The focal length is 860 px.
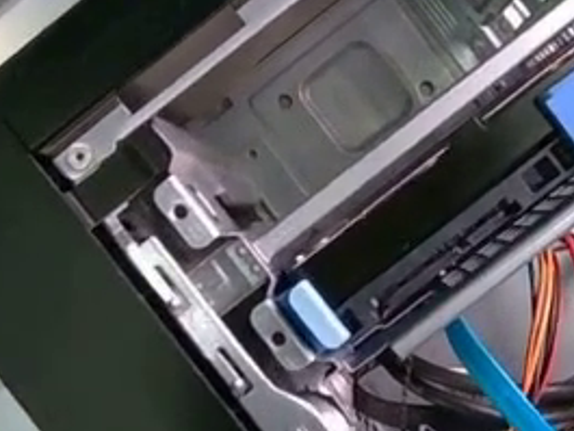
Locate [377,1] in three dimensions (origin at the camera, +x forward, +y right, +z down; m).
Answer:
(0.344, 0.037, -0.086)

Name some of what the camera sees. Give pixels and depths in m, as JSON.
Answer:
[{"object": "disk", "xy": [488, 252], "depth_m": 0.198}]

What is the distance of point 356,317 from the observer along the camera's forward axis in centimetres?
19.7

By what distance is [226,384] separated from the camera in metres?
0.185

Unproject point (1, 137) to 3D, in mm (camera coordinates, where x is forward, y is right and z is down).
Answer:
(181, -60, -16)

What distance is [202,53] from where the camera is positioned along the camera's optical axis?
18.4 cm

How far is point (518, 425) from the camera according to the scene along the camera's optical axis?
23.0cm

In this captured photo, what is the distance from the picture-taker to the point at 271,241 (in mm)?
197

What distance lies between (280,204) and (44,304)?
17.4 cm

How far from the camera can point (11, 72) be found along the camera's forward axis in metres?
0.181

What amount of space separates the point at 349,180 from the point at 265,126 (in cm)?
15.7

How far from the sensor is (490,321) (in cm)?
34.1

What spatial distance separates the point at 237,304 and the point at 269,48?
163 millimetres

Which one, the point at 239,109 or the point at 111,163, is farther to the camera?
the point at 239,109

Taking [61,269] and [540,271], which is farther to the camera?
[540,271]

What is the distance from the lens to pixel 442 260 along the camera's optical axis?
7.70 inches

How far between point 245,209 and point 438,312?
88 millimetres

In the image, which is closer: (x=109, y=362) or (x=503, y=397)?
(x=109, y=362)
